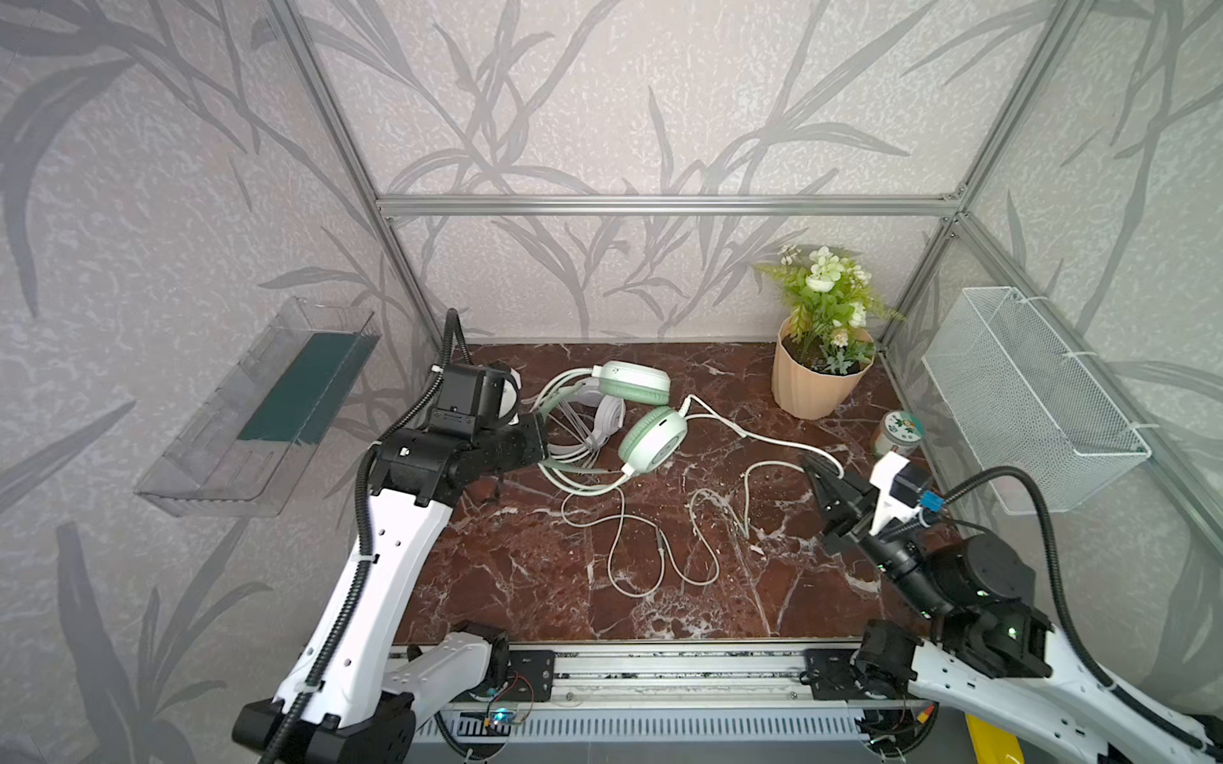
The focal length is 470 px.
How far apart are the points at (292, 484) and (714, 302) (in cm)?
93.1
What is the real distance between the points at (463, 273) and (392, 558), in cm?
84.1
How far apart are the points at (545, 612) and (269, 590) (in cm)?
42.5
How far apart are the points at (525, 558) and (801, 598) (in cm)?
50.8
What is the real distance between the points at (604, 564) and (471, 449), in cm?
48.6
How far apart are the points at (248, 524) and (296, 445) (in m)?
0.19
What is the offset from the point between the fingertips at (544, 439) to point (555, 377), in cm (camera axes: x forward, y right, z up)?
-2.6, 2.1, 9.5
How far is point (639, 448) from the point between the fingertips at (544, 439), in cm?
18.0
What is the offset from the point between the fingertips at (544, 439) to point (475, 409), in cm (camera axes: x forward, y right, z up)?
-20.2, -3.2, 5.7
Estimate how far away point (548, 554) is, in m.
0.88
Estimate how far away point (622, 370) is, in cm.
62.6
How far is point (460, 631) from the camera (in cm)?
65.1
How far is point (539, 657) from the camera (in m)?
0.77
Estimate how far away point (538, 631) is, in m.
0.80
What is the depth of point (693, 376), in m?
1.17
